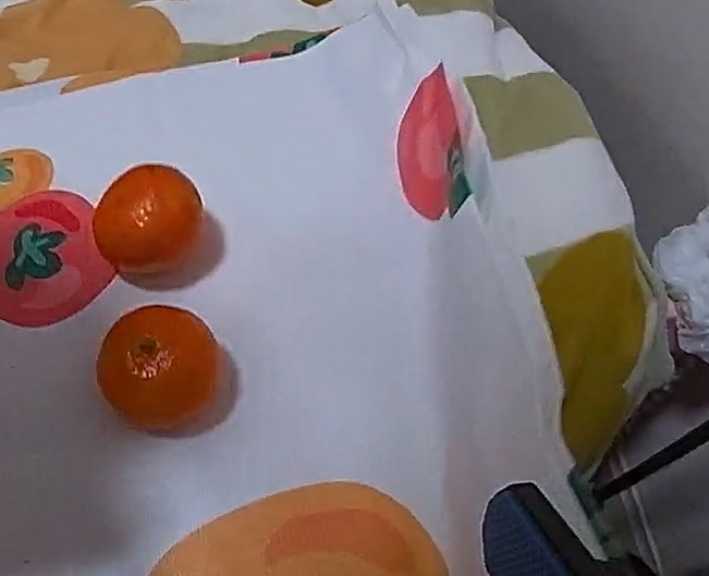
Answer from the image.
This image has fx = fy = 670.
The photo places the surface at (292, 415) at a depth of 20.5 centimetres.
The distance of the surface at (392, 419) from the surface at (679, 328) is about 50.2 centimetres.
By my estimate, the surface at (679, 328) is 60.2 centimetres from the camera.
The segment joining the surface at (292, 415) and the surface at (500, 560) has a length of 10.8 centimetres.
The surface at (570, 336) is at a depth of 46.7 centimetres.
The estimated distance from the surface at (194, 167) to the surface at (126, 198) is 5.4 centimetres.
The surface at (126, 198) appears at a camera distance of 20.9 centimetres.
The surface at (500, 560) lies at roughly 10.7 centimetres from the camera.
